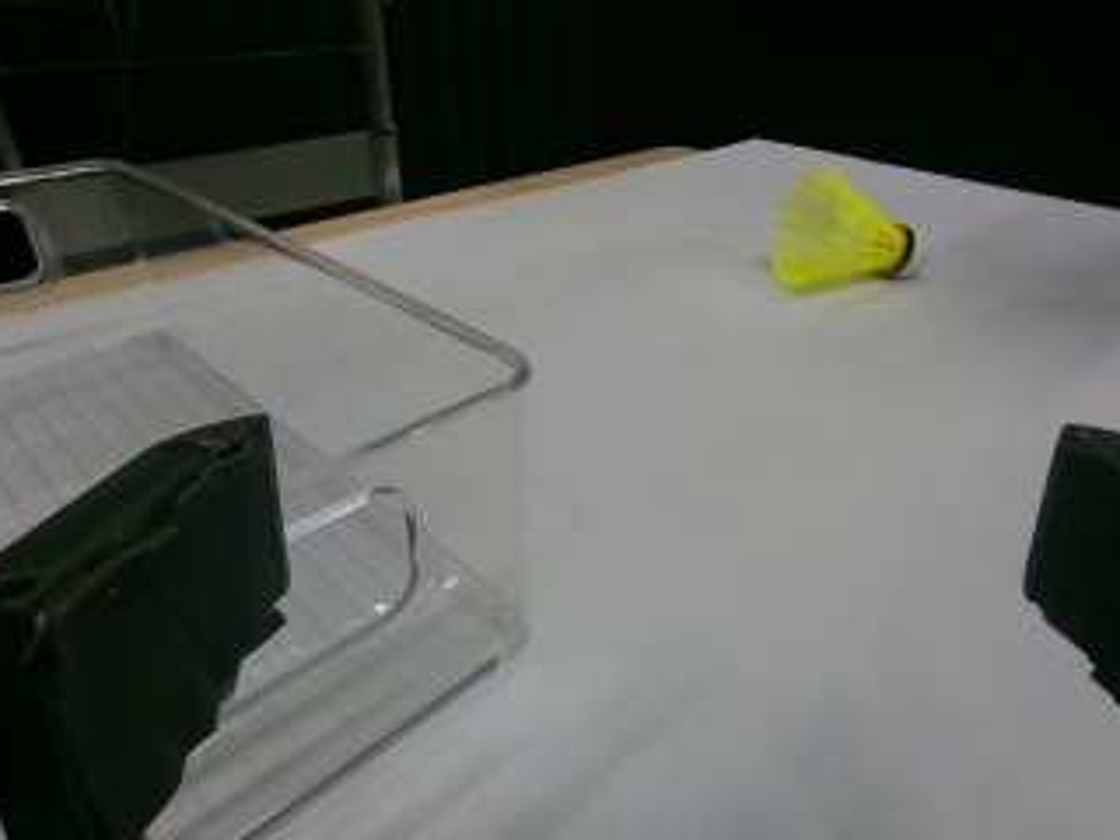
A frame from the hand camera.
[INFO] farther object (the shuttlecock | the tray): The shuttlecock
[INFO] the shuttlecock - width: 66 millimetres
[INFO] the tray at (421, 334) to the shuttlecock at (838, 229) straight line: 282 millimetres
